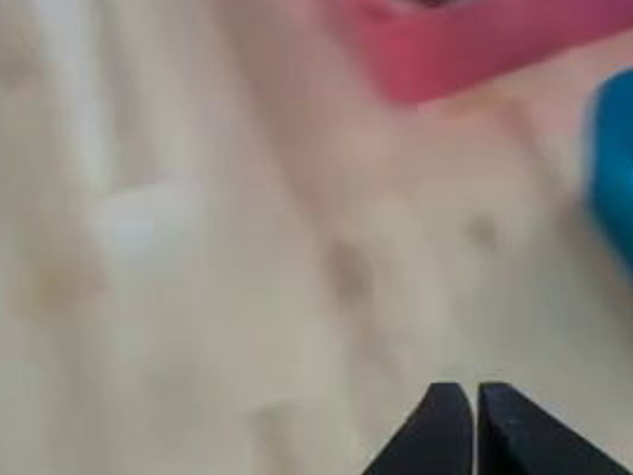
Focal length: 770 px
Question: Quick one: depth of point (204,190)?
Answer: 38.2 cm.

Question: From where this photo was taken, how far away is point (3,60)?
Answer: 44.0 cm.

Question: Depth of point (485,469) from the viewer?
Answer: 8.8 cm.

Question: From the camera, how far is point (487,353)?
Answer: 32.2 cm.

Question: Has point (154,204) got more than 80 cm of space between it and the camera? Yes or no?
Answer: No.

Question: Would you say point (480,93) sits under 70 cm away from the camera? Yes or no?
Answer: Yes.

